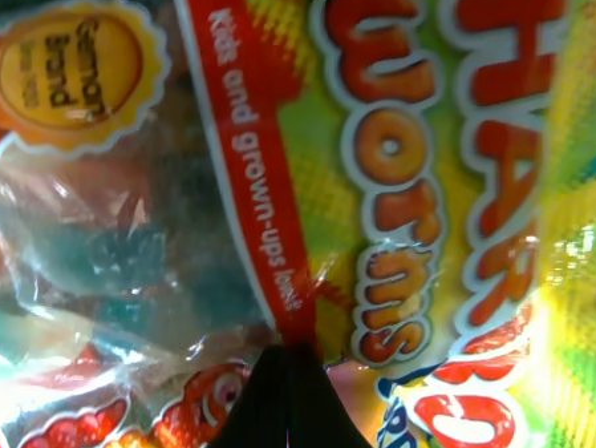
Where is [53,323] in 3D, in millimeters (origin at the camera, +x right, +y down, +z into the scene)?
(-50, 20, 86)

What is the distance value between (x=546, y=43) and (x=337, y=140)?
0.123 ft

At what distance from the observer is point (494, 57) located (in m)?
0.07

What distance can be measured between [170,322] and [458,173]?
6.4cm

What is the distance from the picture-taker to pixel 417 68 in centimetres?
7.1

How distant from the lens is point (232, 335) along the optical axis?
3.61 inches

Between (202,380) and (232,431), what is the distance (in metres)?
0.04

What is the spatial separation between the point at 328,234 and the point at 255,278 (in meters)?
0.02

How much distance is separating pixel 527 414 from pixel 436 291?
45 millimetres

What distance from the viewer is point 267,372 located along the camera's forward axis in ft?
0.26

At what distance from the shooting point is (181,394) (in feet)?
0.31

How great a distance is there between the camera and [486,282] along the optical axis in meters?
0.09

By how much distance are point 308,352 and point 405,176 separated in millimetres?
42

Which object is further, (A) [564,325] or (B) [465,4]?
(A) [564,325]

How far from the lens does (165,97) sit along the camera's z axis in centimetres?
7.1

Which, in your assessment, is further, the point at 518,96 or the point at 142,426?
the point at 142,426

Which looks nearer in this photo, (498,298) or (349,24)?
(349,24)

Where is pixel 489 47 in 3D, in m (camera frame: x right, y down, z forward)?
(0.031, -0.029, 0.071)

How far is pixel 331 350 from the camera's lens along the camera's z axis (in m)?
0.09

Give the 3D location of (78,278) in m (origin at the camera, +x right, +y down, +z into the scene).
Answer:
(-0.043, 0.011, 0.082)

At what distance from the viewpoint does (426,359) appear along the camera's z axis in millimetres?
96
